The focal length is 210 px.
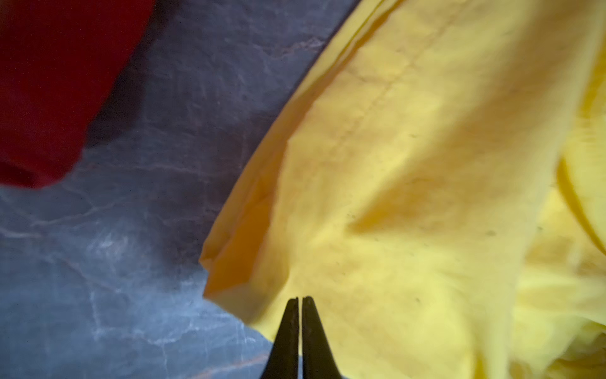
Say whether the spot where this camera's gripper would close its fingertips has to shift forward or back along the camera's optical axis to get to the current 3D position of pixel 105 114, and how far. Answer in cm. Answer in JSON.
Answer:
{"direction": "back", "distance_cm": 1.7}

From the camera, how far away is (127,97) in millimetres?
78

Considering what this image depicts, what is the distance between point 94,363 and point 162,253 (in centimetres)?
5.8

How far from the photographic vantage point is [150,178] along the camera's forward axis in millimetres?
87

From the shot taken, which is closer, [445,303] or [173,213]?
[173,213]

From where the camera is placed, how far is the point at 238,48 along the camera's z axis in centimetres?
8.6

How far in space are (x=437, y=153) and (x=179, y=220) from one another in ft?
0.408

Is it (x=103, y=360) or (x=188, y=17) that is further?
(x=103, y=360)

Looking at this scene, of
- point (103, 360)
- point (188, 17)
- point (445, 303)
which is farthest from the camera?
point (445, 303)

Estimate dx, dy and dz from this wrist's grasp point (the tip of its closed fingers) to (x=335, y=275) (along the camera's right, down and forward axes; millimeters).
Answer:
(20, -6, 25)

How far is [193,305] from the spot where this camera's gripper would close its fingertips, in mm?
55

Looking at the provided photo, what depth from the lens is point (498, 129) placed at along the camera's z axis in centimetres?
10.2

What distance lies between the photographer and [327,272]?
0.118 metres

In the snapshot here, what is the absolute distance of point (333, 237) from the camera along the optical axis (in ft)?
0.371

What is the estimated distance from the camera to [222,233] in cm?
9.9

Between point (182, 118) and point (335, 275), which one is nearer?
point (182, 118)

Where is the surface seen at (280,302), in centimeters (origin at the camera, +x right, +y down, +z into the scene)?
(-1.1, 5.7, 11.3)

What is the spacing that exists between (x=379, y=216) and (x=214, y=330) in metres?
0.105

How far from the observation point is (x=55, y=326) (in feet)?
0.291

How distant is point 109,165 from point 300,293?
10.3 centimetres

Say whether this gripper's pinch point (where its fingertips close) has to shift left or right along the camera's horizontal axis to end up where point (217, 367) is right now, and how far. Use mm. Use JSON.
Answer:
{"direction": "left", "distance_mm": 46}

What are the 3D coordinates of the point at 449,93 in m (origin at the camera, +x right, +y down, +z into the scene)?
(0.071, -0.042, 0.101)

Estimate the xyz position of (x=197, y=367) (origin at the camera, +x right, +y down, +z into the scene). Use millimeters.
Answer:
(-56, 91, 116)

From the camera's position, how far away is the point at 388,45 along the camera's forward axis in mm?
97

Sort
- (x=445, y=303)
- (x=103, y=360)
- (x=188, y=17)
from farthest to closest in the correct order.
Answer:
(x=445, y=303), (x=103, y=360), (x=188, y=17)

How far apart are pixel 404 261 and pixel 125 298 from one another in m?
0.136

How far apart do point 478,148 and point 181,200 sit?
14.0cm
